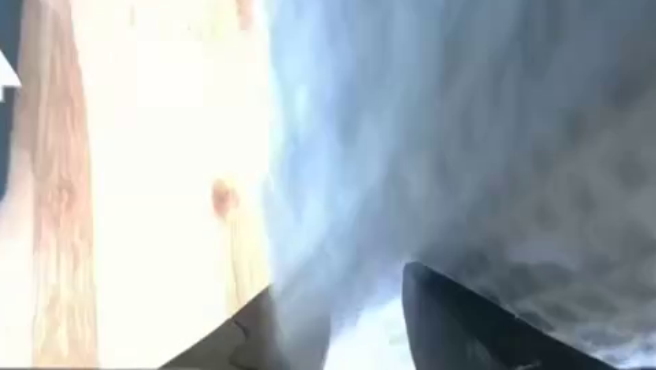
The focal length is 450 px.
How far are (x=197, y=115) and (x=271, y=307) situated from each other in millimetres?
292

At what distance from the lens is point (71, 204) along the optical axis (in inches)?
12.62

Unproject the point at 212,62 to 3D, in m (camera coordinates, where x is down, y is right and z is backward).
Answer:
(-0.100, -0.095, -0.366)

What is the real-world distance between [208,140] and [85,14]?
18.4 centimetres

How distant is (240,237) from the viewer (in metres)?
0.305

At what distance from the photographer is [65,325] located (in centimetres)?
28.6

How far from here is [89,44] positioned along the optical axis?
14.97 inches

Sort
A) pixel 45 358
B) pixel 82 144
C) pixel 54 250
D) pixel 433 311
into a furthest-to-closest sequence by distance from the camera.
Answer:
pixel 82 144, pixel 54 250, pixel 45 358, pixel 433 311

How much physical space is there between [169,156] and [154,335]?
0.426 ft

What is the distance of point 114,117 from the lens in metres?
0.349

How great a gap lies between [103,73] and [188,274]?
19.4 cm

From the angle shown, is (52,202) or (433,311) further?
(52,202)

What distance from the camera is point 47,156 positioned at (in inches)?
13.30

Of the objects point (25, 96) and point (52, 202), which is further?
point (25, 96)

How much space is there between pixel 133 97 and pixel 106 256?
0.131 metres

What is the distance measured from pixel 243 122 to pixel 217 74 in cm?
5.2

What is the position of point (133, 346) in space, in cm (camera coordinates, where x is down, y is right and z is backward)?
(10.5, -12.6, -27.9)

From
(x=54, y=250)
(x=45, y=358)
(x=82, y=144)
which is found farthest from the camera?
(x=82, y=144)

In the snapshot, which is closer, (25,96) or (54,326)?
(54,326)

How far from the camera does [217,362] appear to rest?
0.058 m

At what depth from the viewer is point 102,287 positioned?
0.295 metres

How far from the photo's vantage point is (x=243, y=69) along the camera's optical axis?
1.186ft

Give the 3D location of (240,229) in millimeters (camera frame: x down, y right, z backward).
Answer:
(31, -61, -307)
